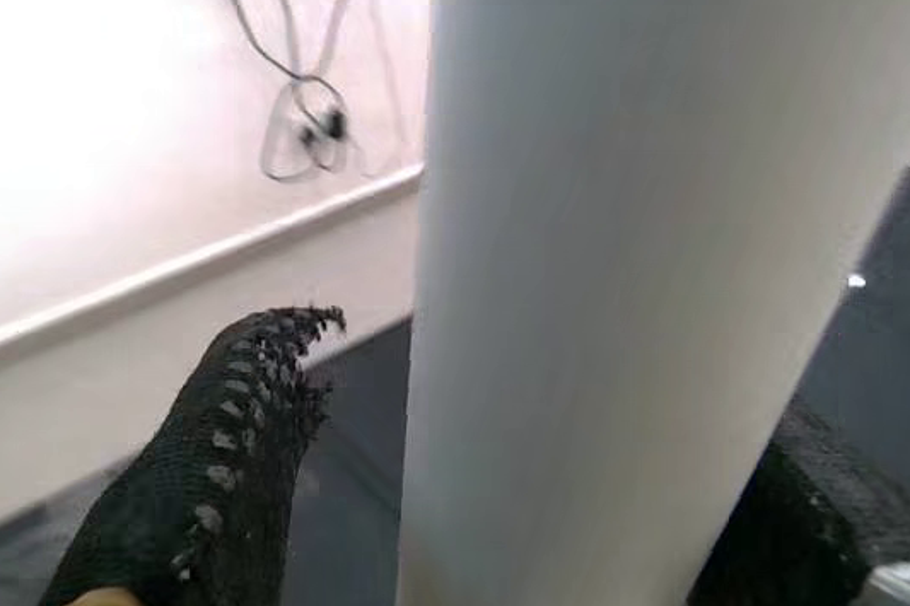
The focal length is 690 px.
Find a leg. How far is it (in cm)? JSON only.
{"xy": [622, 291], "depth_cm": 5.2}
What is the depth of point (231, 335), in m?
0.089
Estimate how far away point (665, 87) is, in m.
0.045
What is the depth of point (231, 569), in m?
0.062
